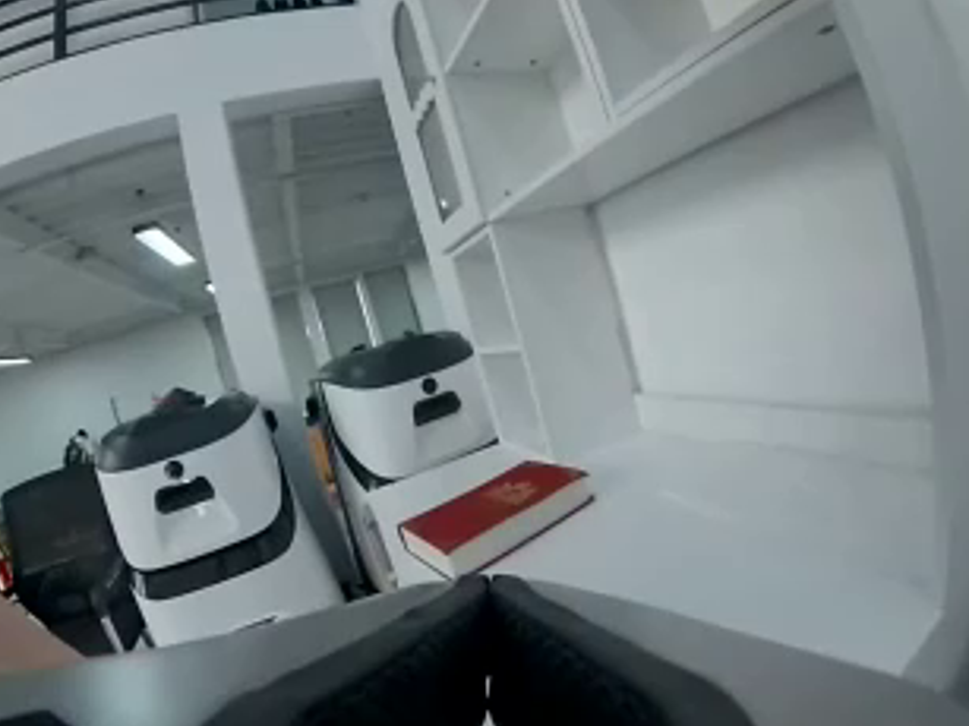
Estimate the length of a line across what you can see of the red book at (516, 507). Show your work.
Physical size ≈ 28.1 cm
Endpoints: (418, 555), (585, 474)
Size in pixels = √((585 - 418)² + (555 - 474)²) = 186 px
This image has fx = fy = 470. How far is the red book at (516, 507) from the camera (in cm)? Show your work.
Depth = focal length × physical size / size in pixels = 470 × 28.1 / 186 = 71.0 cm
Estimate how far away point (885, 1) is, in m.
0.228
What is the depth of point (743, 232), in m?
0.680
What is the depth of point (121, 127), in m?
1.750
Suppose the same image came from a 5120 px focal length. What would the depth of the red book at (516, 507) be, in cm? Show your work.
Depth = focal length × physical size / size in pixels = 5120 × 28.1 / 186 = 773.5 cm
